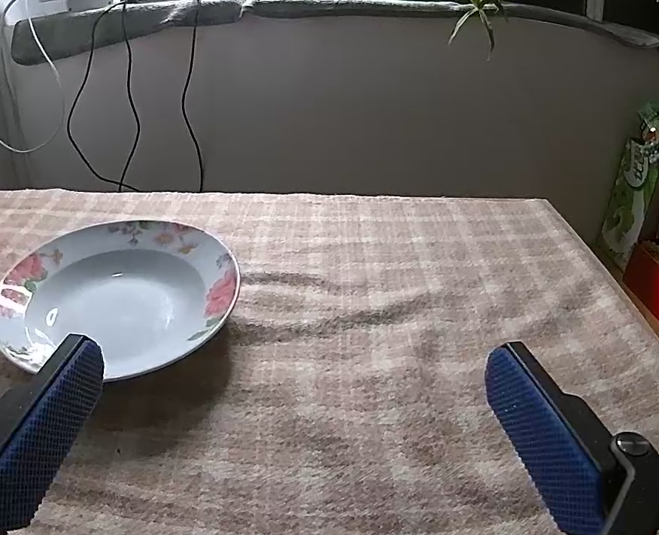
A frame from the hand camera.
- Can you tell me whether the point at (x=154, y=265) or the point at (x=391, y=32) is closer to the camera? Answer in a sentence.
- Comparing the point at (x=154, y=265) with the point at (x=391, y=32), the nearer to the camera is the point at (x=154, y=265).
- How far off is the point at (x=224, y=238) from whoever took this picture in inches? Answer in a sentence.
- From the look of it, the point at (x=224, y=238) is 15.8 inches from the camera.
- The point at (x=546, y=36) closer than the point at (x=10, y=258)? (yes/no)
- No
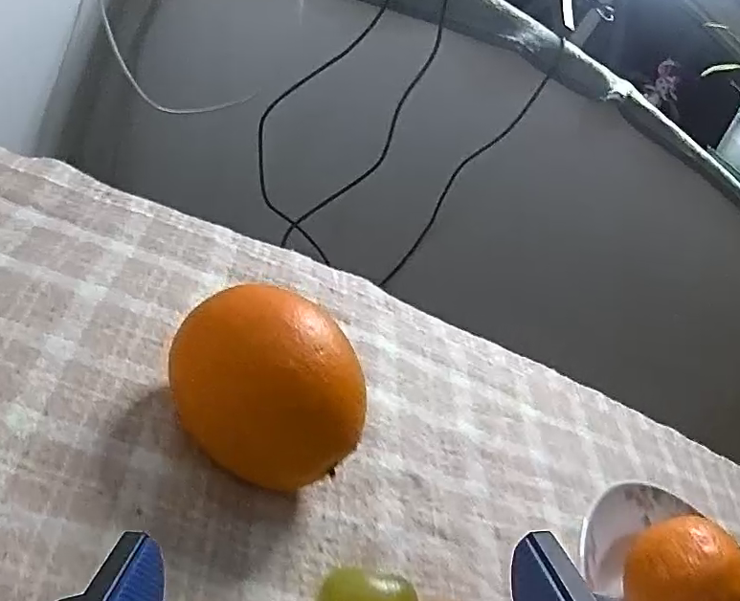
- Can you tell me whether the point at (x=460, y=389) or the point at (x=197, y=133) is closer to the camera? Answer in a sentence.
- Comparing the point at (x=460, y=389) with the point at (x=197, y=133), the nearer to the camera is the point at (x=460, y=389).
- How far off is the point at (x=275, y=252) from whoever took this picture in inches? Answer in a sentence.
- From the look of it, the point at (x=275, y=252) is 13.0 inches from the camera.
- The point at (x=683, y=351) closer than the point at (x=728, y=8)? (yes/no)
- Yes
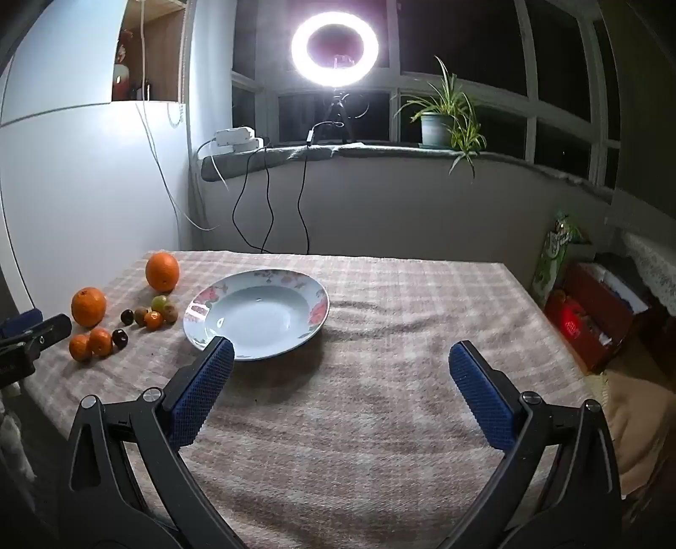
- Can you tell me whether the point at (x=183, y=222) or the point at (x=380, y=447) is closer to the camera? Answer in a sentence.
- Comparing the point at (x=183, y=222) with the point at (x=380, y=447), the nearer to the camera is the point at (x=380, y=447).
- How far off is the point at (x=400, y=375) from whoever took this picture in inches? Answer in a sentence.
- From the look of it, the point at (x=400, y=375) is 9.2 inches from the camera.
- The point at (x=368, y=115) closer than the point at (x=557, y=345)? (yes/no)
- No
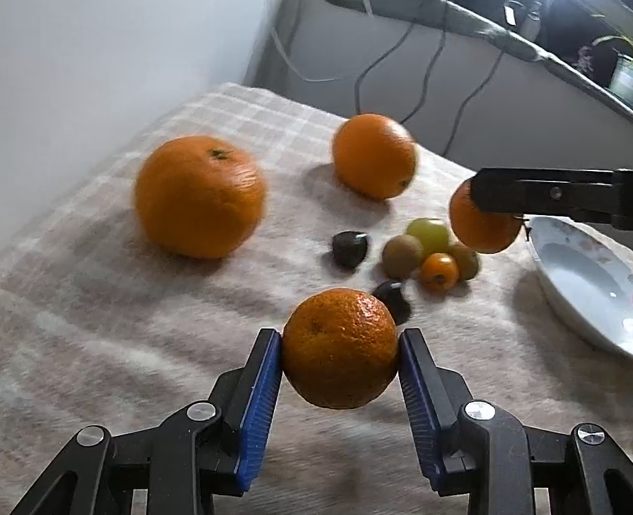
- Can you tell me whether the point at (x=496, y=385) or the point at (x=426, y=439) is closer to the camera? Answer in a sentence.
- Comparing the point at (x=496, y=385) with the point at (x=426, y=439), the nearer to the camera is the point at (x=426, y=439).
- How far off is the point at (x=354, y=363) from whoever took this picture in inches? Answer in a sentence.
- From the look of it, the point at (x=354, y=363) is 4.3 inches from the camera.
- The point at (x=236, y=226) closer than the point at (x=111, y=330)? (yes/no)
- No
